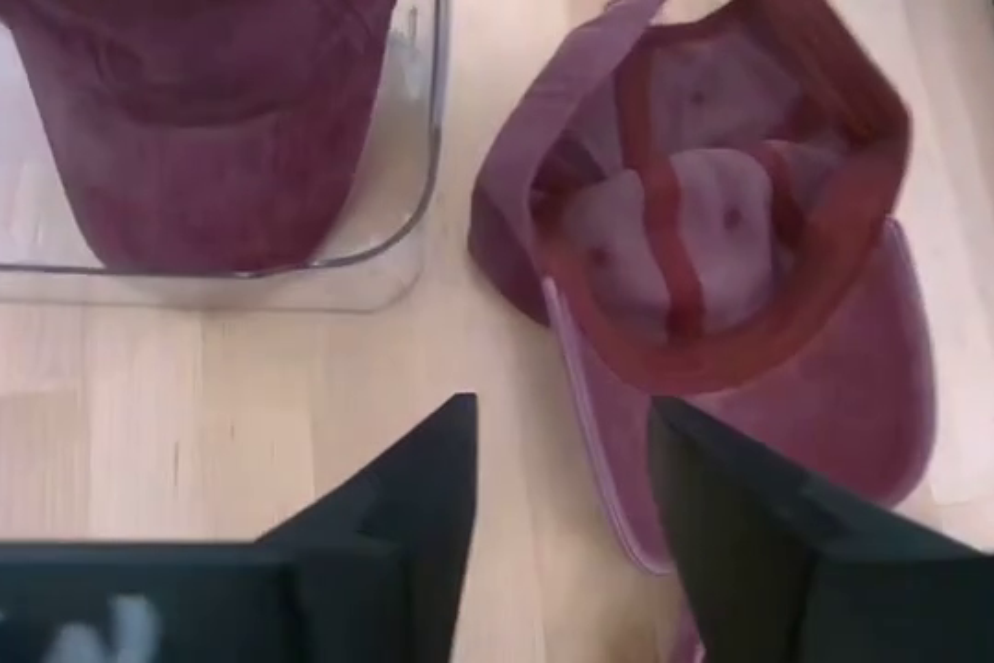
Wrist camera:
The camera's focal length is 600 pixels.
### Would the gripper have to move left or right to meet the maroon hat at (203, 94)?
Left.

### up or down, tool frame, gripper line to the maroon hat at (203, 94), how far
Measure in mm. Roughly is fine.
60 mm up.

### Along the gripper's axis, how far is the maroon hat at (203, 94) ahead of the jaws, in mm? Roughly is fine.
122 mm.

